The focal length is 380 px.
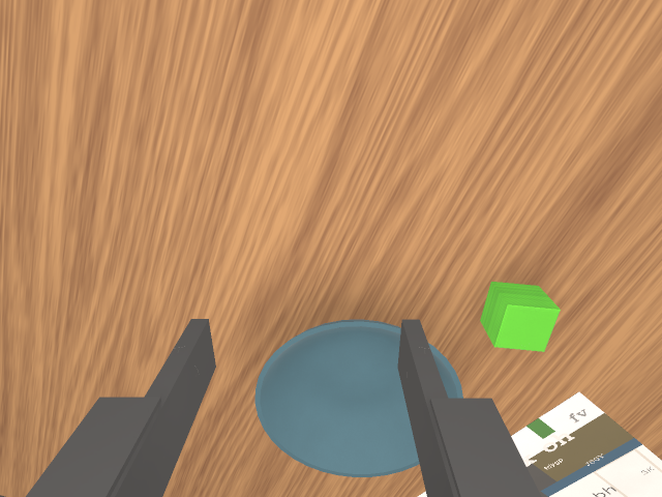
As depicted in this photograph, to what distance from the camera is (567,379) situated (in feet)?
0.780

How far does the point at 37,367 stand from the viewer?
25.7 cm

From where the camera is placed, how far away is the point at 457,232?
0.202 m

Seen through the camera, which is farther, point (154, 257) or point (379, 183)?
point (154, 257)

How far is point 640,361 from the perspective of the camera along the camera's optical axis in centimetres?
23.0

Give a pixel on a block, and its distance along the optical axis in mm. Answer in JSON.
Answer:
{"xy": [518, 316], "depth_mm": 190}

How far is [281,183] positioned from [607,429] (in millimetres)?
269

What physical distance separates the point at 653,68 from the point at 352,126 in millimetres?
135

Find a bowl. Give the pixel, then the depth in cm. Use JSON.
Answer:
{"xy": [342, 399], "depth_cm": 24.9}

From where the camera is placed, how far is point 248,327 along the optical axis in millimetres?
235

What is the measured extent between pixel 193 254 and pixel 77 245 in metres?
0.069

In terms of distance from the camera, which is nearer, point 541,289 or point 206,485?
point 541,289

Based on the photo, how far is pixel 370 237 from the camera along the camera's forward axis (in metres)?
0.206

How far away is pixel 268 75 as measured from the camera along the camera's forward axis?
0.176 m

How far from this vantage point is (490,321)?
20.7cm

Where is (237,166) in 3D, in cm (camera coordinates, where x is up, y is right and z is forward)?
(4.3, -4.8, 19.4)

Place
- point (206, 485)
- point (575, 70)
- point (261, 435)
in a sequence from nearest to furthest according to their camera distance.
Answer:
point (575, 70)
point (261, 435)
point (206, 485)

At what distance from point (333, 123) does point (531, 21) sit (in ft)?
0.312

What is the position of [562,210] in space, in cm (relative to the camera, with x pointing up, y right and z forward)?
(2.0, 12.0, 19.4)
